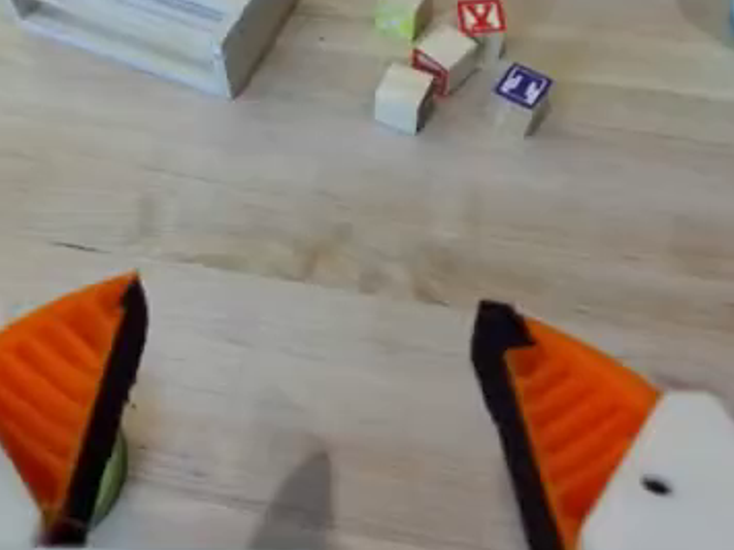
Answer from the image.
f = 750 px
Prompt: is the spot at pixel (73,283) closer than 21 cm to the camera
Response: no

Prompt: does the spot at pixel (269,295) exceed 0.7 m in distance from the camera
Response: no

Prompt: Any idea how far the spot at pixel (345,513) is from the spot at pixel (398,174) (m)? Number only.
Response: 0.22

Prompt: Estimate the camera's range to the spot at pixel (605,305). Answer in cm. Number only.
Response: 46

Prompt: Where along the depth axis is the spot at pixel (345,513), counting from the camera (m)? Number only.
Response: 0.40

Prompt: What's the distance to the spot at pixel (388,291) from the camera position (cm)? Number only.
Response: 46

